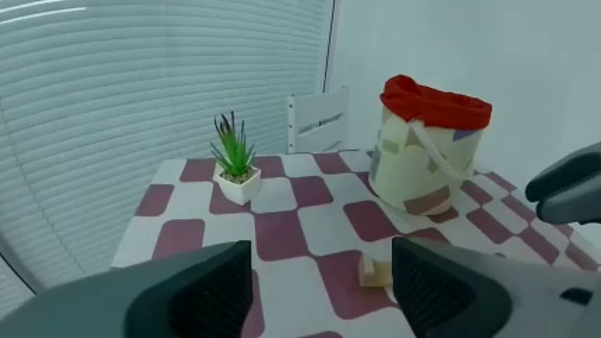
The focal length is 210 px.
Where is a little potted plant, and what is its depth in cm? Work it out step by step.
Pixel: (236, 175)
Opposite edges: (218, 164), (253, 153)
Size in pixels = sqrt((253 - 218)^2 + (164 - 153)^2) = 37 px
Actual size: about 5.6 cm
Distance = focal length * actual size / size in pixels = 210 * 5.6 / 37 = 31.8 cm
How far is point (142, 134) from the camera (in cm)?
39.8
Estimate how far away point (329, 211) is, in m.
0.328
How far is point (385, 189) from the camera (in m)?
0.356
